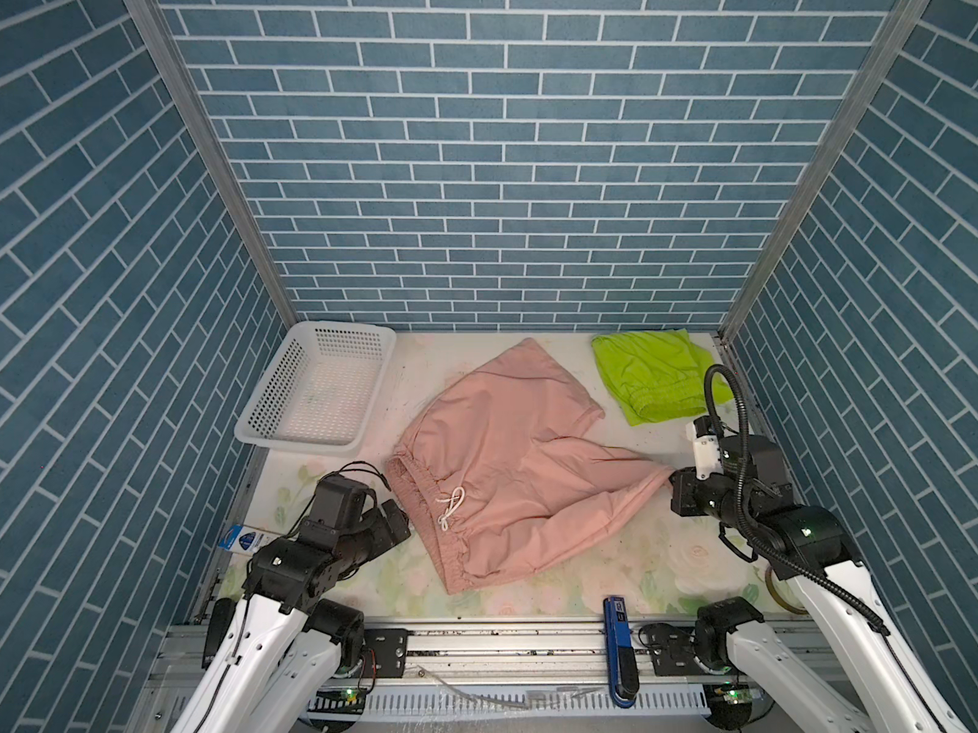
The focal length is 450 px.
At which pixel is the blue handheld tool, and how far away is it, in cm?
(615, 610), 76.5 cm
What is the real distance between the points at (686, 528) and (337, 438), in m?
0.778
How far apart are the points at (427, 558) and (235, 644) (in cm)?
43.0
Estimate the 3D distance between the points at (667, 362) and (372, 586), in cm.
84.0
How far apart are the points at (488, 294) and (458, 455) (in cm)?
44.5
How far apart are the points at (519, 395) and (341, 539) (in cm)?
61.2
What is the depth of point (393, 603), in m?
0.806
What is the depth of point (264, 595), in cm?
49.1
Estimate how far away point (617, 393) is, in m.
1.101
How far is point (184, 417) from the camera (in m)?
0.820
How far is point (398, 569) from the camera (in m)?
0.846
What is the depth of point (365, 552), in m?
0.654
